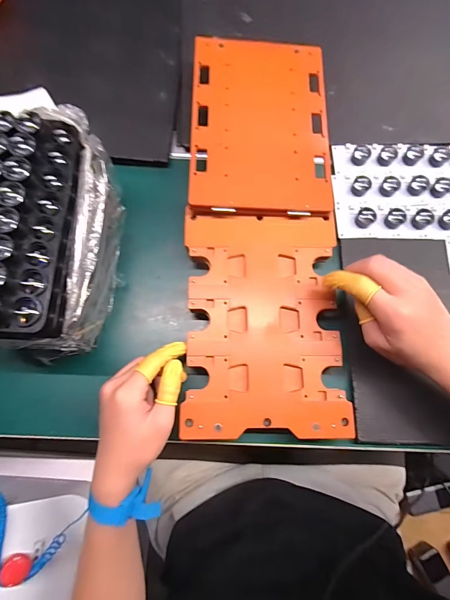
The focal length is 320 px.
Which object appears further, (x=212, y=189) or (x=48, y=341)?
(x=212, y=189)

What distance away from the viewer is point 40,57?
0.439 metres

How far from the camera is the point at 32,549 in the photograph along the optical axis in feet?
1.267

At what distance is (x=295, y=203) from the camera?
1.178 feet

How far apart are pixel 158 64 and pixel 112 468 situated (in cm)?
50.0

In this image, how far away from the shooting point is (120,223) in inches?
13.63

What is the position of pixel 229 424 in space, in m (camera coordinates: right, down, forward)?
(0.004, 0.121, 0.315)

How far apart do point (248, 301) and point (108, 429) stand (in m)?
0.184

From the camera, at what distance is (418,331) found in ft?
0.923

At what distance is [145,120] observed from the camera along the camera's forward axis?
1.400 feet

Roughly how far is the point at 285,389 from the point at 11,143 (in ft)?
1.097

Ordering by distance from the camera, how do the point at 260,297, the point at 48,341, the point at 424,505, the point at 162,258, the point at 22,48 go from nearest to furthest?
the point at 48,341, the point at 260,297, the point at 162,258, the point at 22,48, the point at 424,505

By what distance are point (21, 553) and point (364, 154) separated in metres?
0.633

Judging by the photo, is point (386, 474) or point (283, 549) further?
point (386, 474)

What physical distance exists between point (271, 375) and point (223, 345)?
58 millimetres

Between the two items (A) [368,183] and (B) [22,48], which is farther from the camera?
(B) [22,48]

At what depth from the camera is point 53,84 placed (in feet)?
1.400

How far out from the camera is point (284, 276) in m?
0.356

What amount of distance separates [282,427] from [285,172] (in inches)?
10.80

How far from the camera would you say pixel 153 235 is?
1.289 feet

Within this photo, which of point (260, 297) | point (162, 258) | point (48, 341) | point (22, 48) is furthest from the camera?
point (22, 48)

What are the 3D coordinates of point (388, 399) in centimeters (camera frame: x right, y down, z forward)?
(18.3, 11.1, 36.1)

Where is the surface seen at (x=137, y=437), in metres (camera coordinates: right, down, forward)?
(-0.077, 0.121, 0.286)
